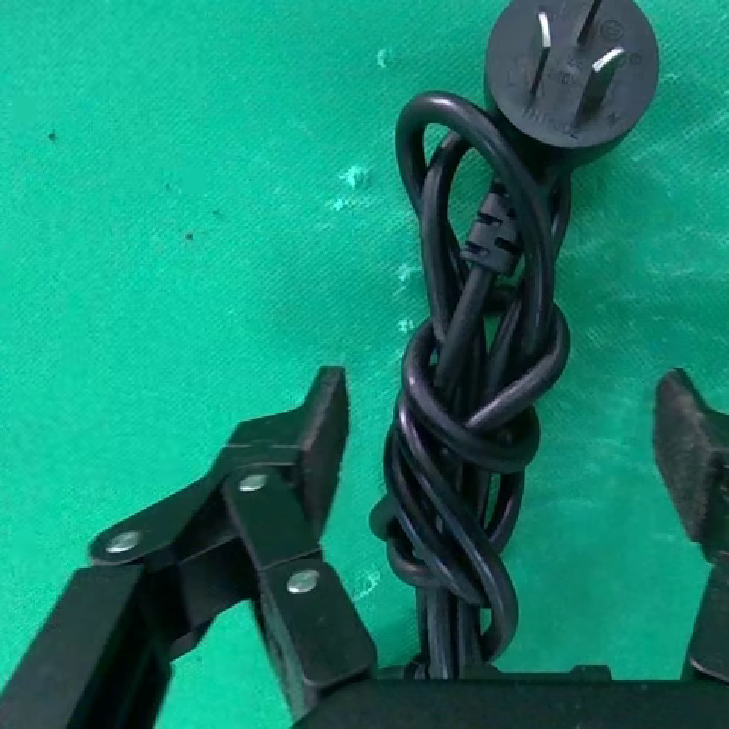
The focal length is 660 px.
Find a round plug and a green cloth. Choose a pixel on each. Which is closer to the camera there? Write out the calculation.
Round plug: at (553, 110), depth: about 13.2 cm
Green cloth: at (97, 287), depth: about 19.5 cm
Comparison: 13.2 < 19.5
Closer: round plug
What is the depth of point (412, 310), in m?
0.187
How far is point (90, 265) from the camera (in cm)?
19.4
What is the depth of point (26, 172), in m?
0.189
